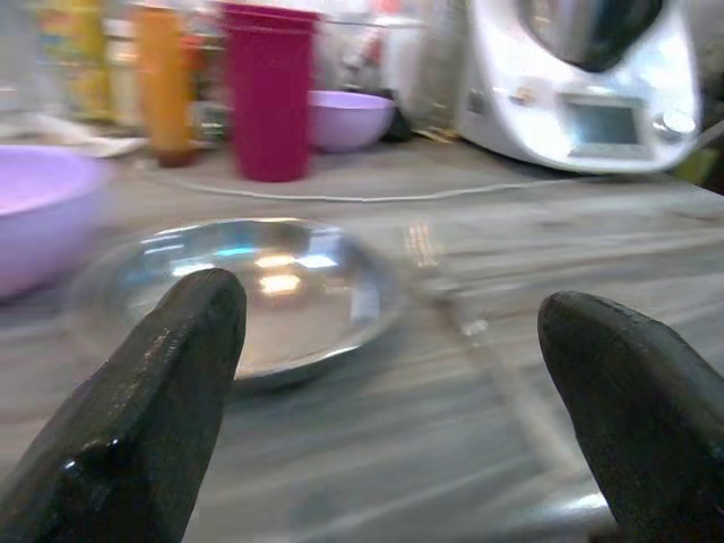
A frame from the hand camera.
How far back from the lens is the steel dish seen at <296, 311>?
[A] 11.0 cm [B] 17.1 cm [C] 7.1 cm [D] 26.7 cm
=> D
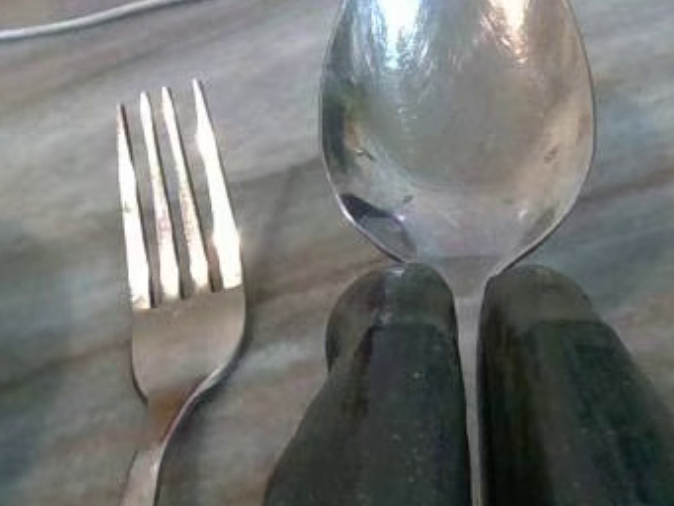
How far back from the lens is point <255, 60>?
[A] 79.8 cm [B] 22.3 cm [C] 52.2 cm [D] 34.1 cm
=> B
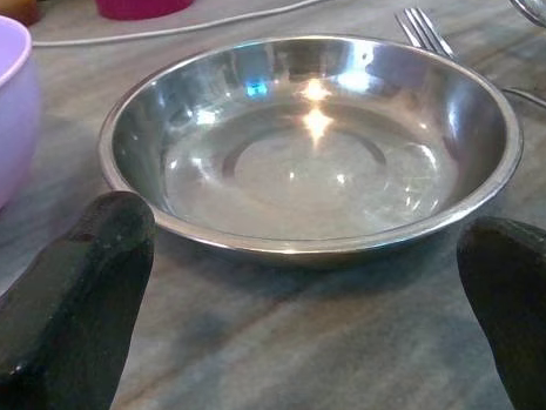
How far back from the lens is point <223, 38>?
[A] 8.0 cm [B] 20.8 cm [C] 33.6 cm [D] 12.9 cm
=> C
